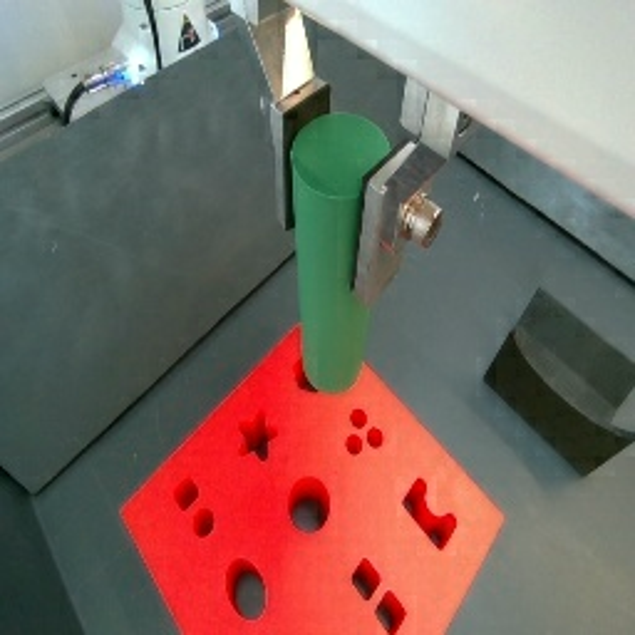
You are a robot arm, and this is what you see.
Next, the distance between the red block at (311, 509) and the dark worktop at (100, 274). 26.7 centimeters
Next, the distance between the spot at (217, 120) and the spot at (437, 338). 31.7 centimeters
Next, the distance between the spot at (465, 512) and the spot at (28, 199). 42.4 centimeters
Next, the distance between the spot at (308, 182) and the spot at (470, 420). 35.9 centimeters
Guess how far the dark worktop at (100, 274) is from the lens. 38.2 centimeters
How far back from the lens is the red block at (311, 509)? 35.9 centimeters
The spot at (28, 199) or the spot at (507, 261), which one's closer? The spot at (28, 199)
